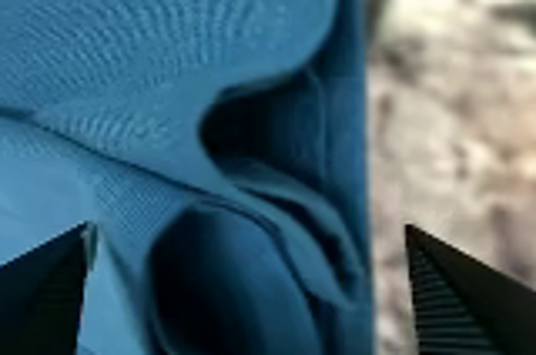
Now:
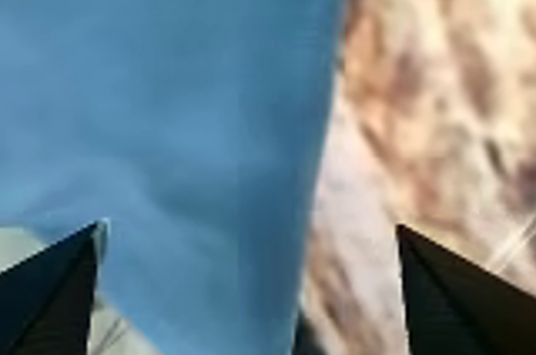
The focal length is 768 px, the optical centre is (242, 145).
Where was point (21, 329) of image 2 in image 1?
on the gripper
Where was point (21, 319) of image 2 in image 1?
on the gripper
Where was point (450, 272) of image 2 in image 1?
on the gripper
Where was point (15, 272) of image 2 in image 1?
on the gripper
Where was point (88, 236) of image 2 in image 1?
on the gripper
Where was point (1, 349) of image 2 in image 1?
on the gripper
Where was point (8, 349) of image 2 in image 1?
on the gripper
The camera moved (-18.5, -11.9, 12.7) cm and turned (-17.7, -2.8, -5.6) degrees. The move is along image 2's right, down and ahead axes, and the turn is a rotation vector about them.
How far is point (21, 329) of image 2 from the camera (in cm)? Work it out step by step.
Match in image 1: it moves with the camera, so can't triangulate
Depth by eye ≈ 14.4 cm
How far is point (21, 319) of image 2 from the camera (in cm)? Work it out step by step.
Match in image 1: it moves with the camera, so can't triangulate
Depth by eye ≈ 14.4 cm
